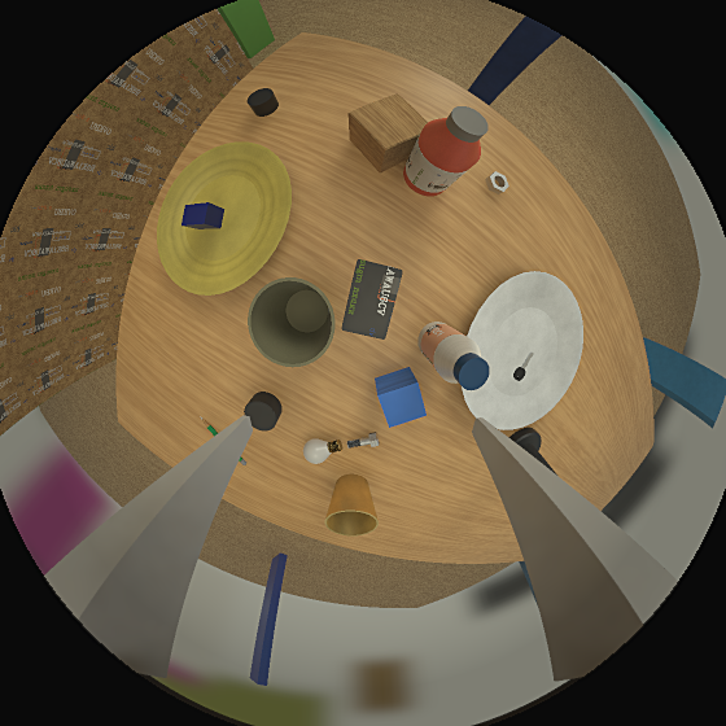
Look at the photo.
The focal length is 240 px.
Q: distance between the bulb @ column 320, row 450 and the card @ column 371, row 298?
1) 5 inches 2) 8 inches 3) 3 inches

2)

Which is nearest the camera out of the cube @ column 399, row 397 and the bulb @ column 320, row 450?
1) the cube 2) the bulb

1)

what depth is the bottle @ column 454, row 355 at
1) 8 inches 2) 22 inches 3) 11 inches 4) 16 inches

1)

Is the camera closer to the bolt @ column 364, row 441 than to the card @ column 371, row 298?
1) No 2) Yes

1)

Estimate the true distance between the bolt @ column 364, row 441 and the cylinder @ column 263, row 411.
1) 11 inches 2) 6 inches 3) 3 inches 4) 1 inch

2)

